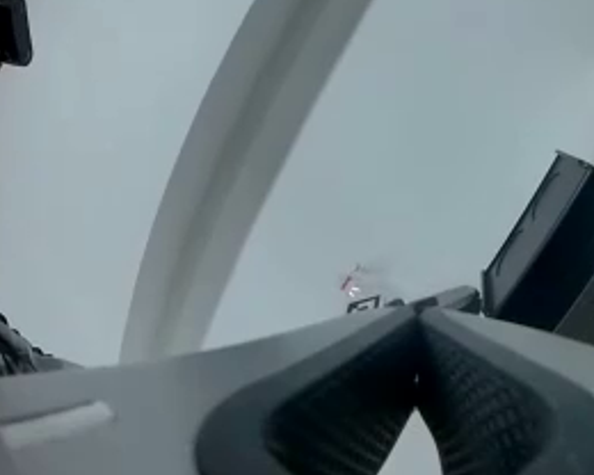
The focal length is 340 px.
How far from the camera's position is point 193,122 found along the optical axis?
0.71 metres

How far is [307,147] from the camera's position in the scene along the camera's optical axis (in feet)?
2.55

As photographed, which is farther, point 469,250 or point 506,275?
point 469,250

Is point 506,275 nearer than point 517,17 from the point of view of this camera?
Yes

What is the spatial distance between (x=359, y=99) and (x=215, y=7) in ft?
1.20

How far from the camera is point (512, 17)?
1.684 ft

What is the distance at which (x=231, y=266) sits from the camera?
943mm

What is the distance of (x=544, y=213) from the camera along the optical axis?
0.38 meters

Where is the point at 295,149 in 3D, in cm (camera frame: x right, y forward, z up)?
(-0.8, 79.2, 19.8)

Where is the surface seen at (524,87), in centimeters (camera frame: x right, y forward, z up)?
(44.9, 54.5, 29.1)

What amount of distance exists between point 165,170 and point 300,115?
1.050 feet

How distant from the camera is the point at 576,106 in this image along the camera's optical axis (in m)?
0.51

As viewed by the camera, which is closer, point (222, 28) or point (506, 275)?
point (506, 275)

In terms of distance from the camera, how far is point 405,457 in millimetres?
885

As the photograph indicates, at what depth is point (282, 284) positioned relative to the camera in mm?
891

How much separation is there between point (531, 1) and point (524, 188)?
41.5 centimetres

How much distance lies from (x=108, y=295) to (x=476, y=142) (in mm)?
991
